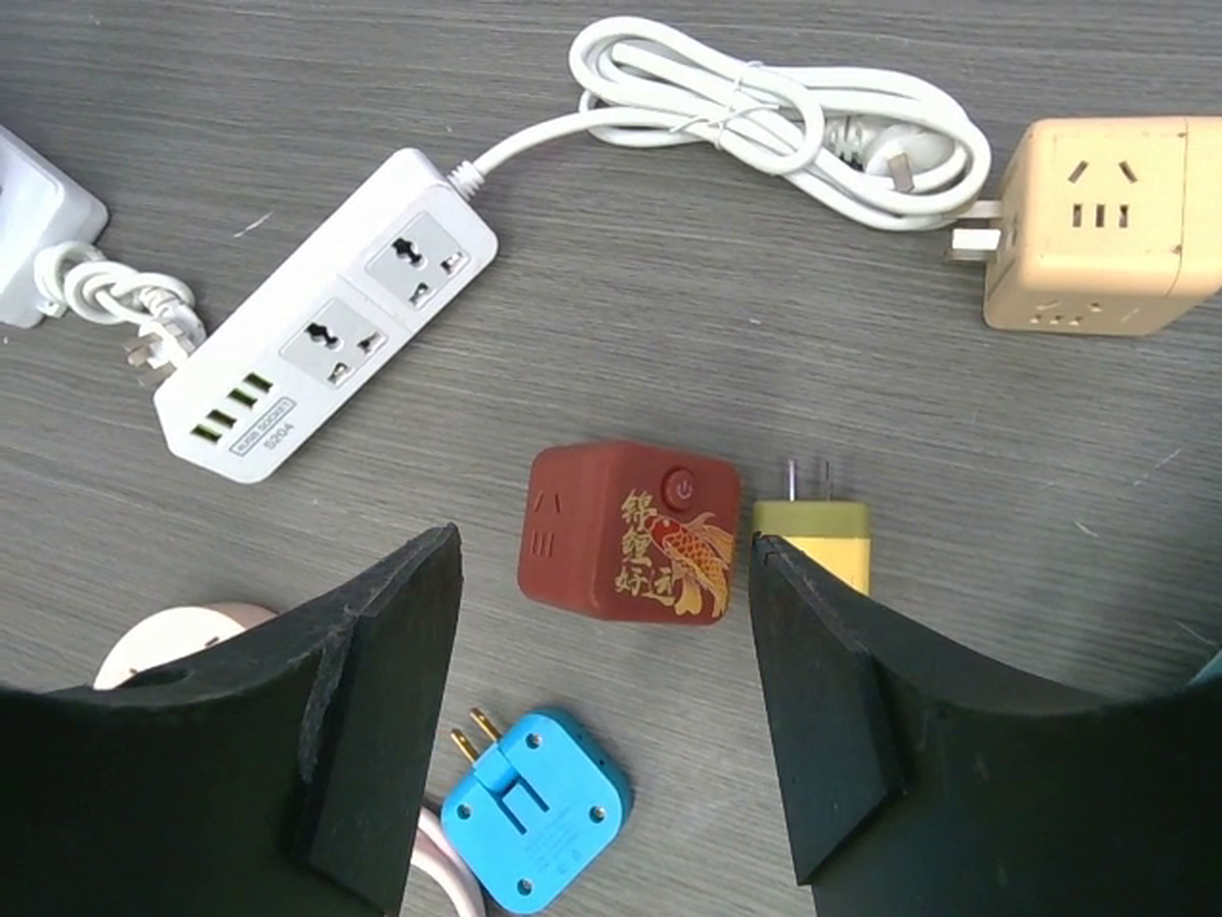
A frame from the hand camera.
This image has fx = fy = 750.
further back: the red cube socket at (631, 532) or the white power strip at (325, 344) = the white power strip
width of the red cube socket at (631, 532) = 7.4 cm
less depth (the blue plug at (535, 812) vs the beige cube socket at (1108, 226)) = the beige cube socket
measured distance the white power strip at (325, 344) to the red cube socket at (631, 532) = 16.2 cm
